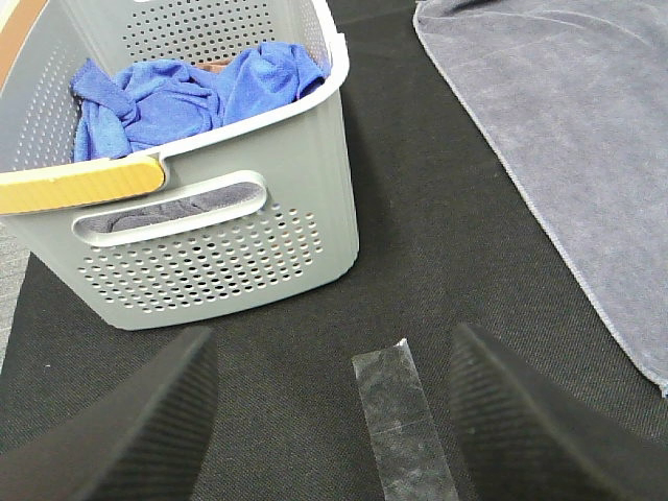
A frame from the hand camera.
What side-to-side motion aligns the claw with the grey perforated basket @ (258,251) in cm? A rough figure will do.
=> Approximately 5 cm to the left.
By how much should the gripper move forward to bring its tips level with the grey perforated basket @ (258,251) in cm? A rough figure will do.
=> That'd be 25 cm.
